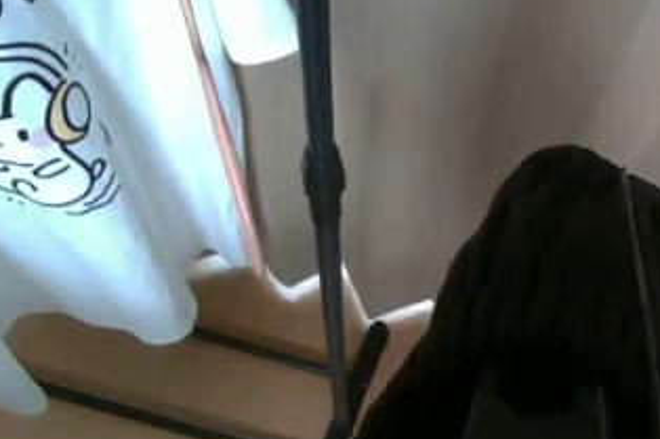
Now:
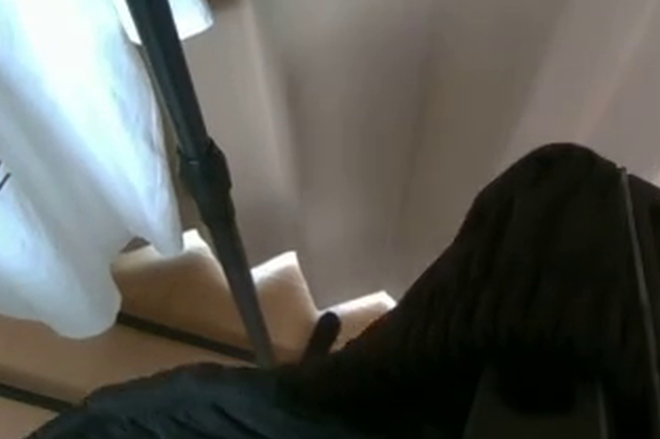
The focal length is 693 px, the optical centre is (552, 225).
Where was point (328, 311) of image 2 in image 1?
[378, 320]
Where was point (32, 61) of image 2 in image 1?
[143, 82]
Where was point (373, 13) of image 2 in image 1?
[452, 34]
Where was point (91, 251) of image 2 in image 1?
[174, 261]
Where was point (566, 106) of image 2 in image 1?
[630, 117]
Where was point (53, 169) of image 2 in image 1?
[149, 182]
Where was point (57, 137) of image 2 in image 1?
[154, 153]
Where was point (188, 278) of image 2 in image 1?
[243, 292]
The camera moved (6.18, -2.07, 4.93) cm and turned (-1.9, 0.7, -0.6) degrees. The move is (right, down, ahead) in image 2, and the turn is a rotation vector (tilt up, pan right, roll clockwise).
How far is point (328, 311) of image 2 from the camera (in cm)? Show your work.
Match in image 1: (378, 320)
Lens distortion: small
Corrected for the turn = (378, 320) rotated by (1.9, -0.7, 0.6) degrees = (369, 295)
Parallax in x = 369 − 328 = 41 px
Pixels from centre = 369 − 552 = -183 px
Depth = (focal length × move right − pixels from centre × move ahead) ÷ parallax = (693 × 6.18 − (-183) × 4.93) ÷ 41 = (4282.74 − (-902.19)) ÷ 41 = 5184.93 ÷ 41 = 126.5 cm
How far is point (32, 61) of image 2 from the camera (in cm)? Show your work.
Match in image 1: (143, 82)
Lens distortion: too large to triangulate
Depth ≈ 62.9 cm
